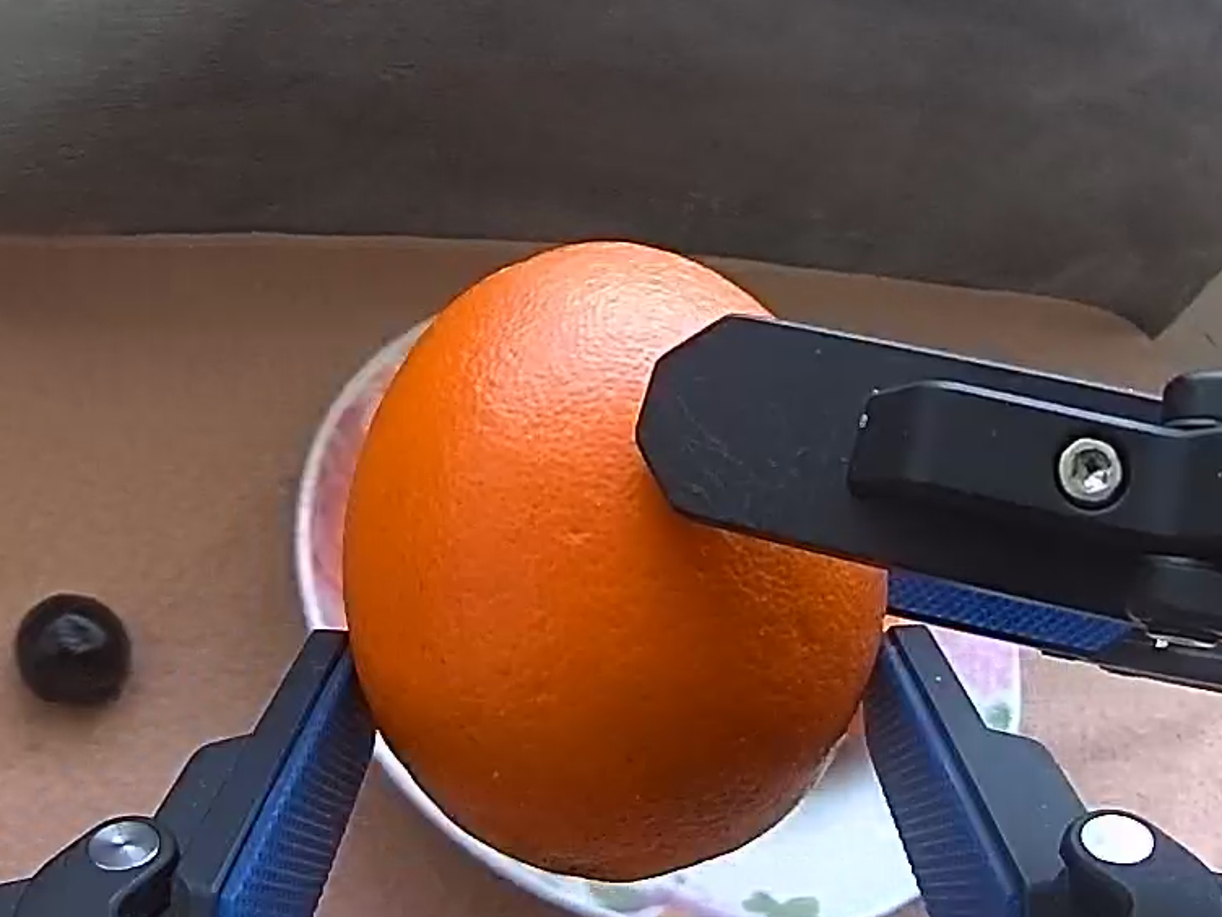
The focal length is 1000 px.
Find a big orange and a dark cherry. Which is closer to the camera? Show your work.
Big orange: at (579, 608), depth: about 8.8 cm
Dark cherry: at (75, 649), depth: about 16.5 cm
Comparison: 8.8 < 16.5
Closer: big orange
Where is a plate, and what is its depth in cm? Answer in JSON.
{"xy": [774, 909], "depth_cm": 17.3}
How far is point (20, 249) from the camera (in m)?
0.239
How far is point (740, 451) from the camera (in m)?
0.085
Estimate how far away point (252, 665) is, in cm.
19.8
